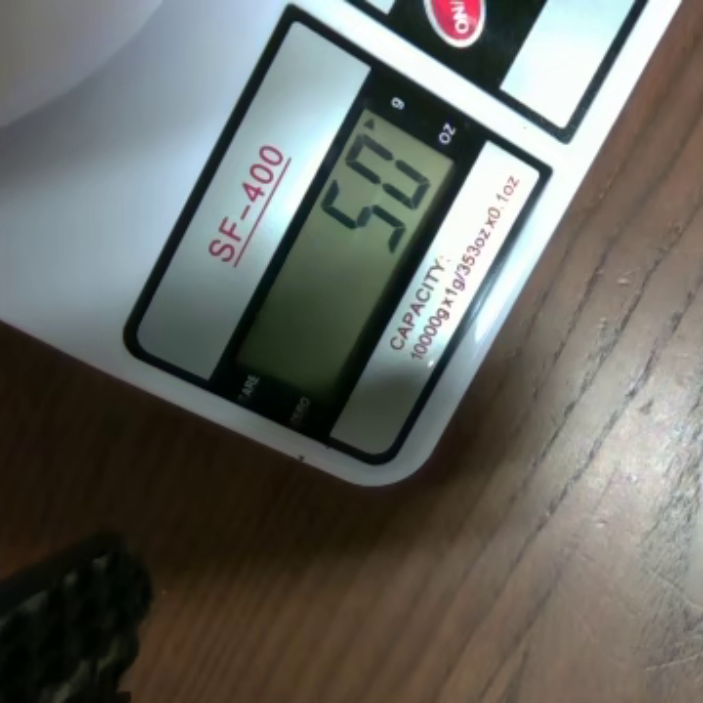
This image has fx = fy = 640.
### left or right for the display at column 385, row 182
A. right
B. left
B

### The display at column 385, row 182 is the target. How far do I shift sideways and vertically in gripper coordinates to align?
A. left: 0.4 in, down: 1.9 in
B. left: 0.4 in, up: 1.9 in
B

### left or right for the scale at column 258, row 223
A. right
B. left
B

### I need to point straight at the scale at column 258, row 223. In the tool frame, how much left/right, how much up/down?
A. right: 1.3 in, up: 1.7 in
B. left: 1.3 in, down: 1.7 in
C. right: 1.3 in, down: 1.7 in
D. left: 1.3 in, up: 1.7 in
D

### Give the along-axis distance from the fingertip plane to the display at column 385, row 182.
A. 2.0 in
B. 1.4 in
A

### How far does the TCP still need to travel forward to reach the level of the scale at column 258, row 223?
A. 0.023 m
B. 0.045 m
B

